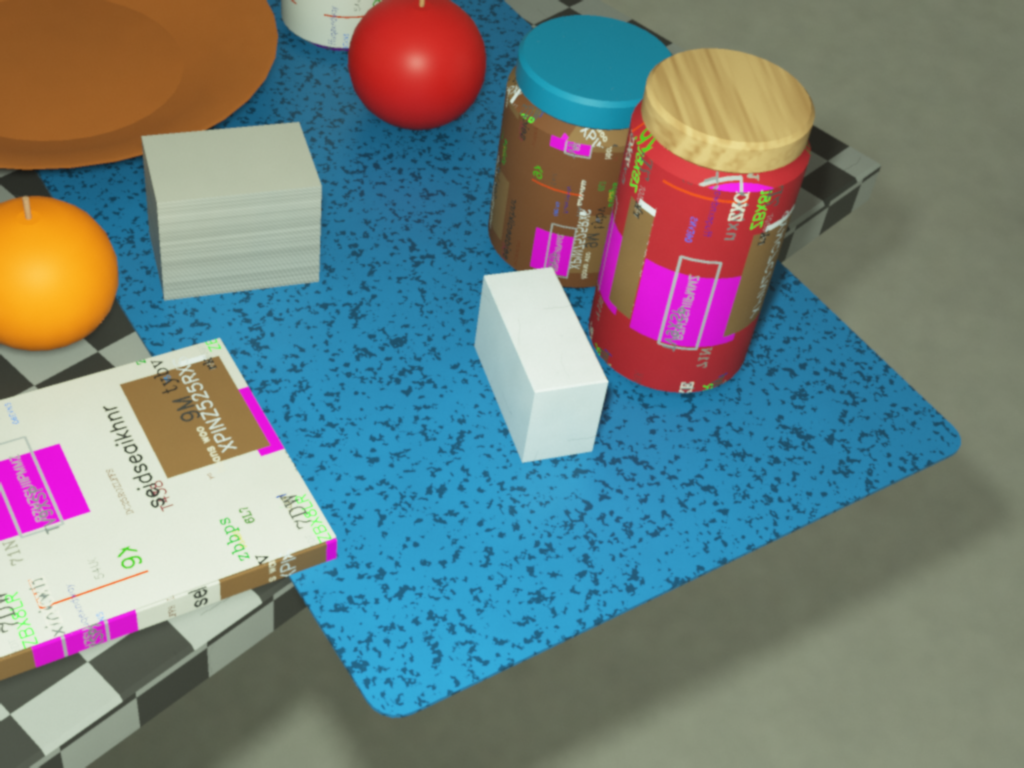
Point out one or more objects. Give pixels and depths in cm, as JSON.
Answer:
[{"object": "jar", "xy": [699, 217], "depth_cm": 57.7}]

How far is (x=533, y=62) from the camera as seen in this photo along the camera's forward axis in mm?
633

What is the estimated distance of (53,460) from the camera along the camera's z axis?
571 mm

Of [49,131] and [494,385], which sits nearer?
[494,385]

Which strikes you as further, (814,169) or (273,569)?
(814,169)

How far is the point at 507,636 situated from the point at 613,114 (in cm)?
22.7

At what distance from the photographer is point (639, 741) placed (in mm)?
1414

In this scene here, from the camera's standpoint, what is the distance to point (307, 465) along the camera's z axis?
600 millimetres

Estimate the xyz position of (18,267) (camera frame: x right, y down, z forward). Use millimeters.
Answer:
(-199, -47, 587)

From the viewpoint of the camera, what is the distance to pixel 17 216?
23.51 inches

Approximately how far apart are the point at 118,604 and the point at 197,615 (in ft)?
0.102

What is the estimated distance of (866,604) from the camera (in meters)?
1.564

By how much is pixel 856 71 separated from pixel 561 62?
179.2 cm

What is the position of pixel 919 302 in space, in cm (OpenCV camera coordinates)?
(54.1, -10.8, 192.9)

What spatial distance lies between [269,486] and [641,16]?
6.274 feet

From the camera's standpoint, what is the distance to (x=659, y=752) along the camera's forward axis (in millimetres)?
1408

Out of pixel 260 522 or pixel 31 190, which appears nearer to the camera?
pixel 260 522

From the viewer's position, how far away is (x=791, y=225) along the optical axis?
2.476 feet
